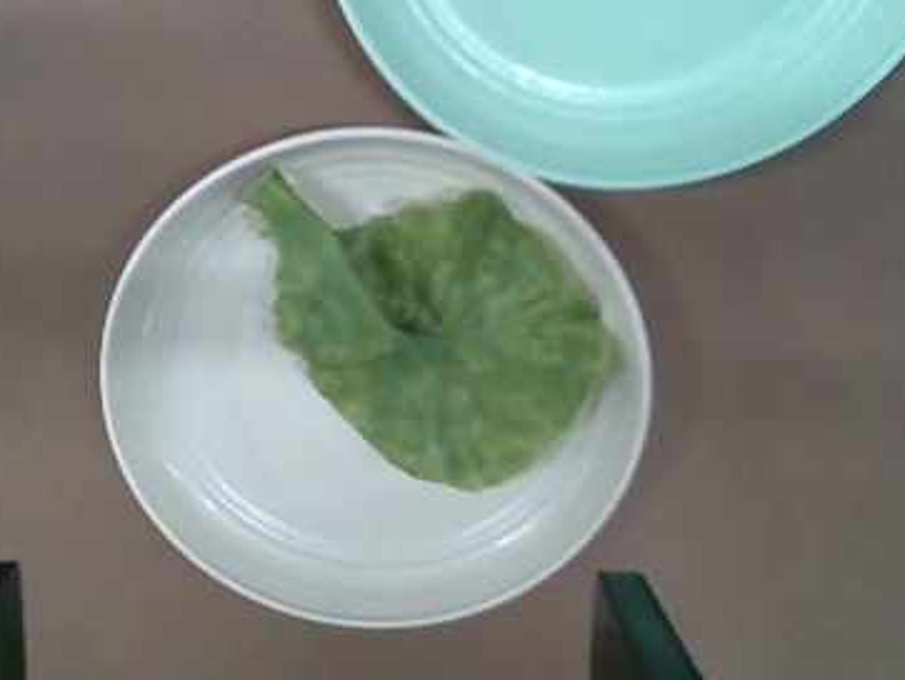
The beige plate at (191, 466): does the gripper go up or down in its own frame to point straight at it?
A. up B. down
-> B.
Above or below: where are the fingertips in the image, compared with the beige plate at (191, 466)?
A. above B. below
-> B.
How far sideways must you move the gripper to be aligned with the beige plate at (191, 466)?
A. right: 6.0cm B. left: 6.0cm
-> B.
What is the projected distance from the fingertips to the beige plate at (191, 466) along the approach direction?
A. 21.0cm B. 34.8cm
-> A.
